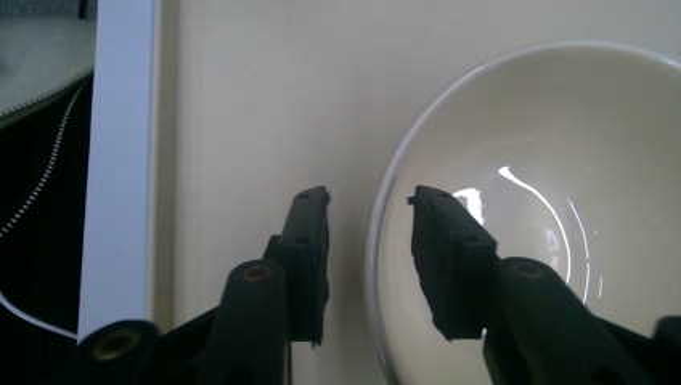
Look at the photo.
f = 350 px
Q1. Report the depth value at the spot at (52, 182). Report lengths in cm.
A1. 17.2

Q2. what is distance of the spot at (545, 273) to the camera
Report lengths in cm.
A2. 6.5

Q3. what depth is the spot at (579, 190) at
Report lengths in cm.
A3. 13.8

Q4. Camera distance of the spot at (243, 135), in cm?
A4. 15.2

Q5. I want to know how far the spot at (63, 291) is from the camera. Report lengths in cm.
A5. 16.7

